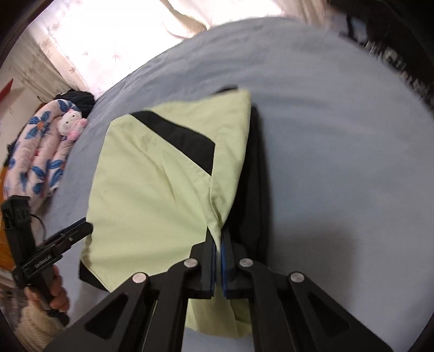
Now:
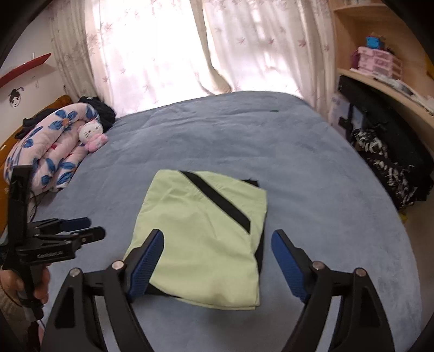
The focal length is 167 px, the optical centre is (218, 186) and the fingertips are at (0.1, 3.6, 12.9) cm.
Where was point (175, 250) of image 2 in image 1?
[124, 232]
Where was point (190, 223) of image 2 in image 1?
[141, 183]
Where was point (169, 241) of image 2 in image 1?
[118, 220]
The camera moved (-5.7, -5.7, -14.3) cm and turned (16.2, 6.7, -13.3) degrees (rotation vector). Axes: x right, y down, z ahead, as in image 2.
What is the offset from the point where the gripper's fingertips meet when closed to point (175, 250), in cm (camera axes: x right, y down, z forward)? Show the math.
Match in image 1: (124, 232)
Lens distortion: significant, but it mostly cancels in the depth
Corrected for the turn = (124, 232) rotated by (-16.2, -6.7, 13.3) degrees = (67, 263)
Parallax in x = 67 - 175 = -108 px
Pixels from centre = 67 - 218 = -151 px
Depth = (focal length · move right - pixels from centre · move ahead) / parallax = (167 · (-5.7) - (-151) · (-14.3)) / (-108) = (-951.9 - 2159.3) / (-108) = -3111.2 / (-108) = 28.8 cm
Right of the camera ≈ -8.0 cm
Down from the camera ≈ 11.9 cm
Offset = (right, down, depth) - fingertips = (-8.0, 11.9, 28.8) - (0.1, 3.6, 12.9) = (-8.1, 8.3, 15.9) cm
Is that point where the fingertips would close? no
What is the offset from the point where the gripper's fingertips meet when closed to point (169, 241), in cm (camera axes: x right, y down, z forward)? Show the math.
Match in image 1: (118, 220)
Lens distortion: significant, but it mostly cancels in the depth
Corrected for the turn = (118, 220) rotated by (-16.2, -6.7, 13.3) degrees = (66, 247)
Parallax in x = 66 - 169 = -103 px
Pixels from centre = 66 - 218 = -152 px
Depth = (focal length · move right - pixels from centre · move ahead) / parallax = (167 · (-5.7) - (-152) · (-14.3)) / (-103) = (-951.9 - 2173.6) / (-103) = -3125.5 / (-103) = 30.3 cm
Right of the camera ≈ -9.5 cm
Down from the camera ≈ 10.7 cm
Offset = (right, down, depth) - fingertips = (-9.5, 10.7, 30.3) - (0.1, 3.6, 12.9) = (-9.6, 7.1, 17.4) cm
Is that point where the fingertips would close? no
